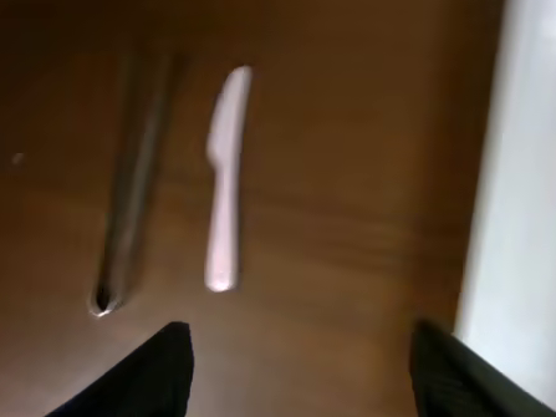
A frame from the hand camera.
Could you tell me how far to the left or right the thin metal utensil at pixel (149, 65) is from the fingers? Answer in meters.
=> For the thin metal utensil at pixel (149, 65): 0.13 m to the left.
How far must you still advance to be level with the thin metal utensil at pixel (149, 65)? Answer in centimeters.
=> About 29 cm along the axis.
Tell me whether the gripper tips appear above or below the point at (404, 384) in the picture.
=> In the picture, the gripper tips are above the point at (404, 384).
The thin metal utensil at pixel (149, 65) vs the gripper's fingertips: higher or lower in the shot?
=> In the shot, the thin metal utensil at pixel (149, 65) appears higher than the gripper's fingertips.
